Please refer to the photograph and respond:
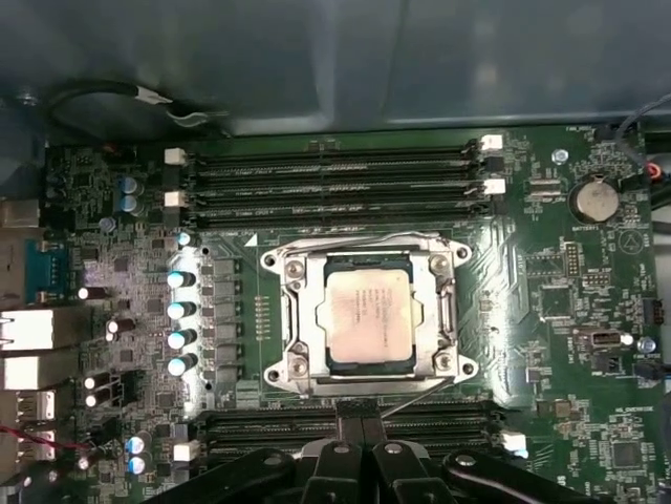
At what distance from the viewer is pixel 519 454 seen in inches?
7.24

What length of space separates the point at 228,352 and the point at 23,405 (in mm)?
94

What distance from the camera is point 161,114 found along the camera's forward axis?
0.603 ft

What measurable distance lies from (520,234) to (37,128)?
221 millimetres

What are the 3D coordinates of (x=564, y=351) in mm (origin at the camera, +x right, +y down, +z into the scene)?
(113, 46, 201)

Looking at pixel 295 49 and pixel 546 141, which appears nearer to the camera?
pixel 295 49

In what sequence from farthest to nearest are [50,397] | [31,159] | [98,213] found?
[98,213], [50,397], [31,159]

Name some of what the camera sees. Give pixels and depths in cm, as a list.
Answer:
- cpu [365,313]: 19.5 cm
- motherboard [587,315]: 20.2 cm

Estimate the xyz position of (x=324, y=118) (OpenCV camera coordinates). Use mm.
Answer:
(-4, -65, 195)

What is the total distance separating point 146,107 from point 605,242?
8.80 inches

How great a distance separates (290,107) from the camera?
0.604 feet

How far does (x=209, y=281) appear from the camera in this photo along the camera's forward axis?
0.670 feet

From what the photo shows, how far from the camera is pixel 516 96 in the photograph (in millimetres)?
178

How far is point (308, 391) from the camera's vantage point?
0.200m

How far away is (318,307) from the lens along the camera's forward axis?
19.8 centimetres

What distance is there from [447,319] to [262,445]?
0.348 ft

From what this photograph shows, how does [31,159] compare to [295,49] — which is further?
[31,159]

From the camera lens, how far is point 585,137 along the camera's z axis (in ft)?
0.680
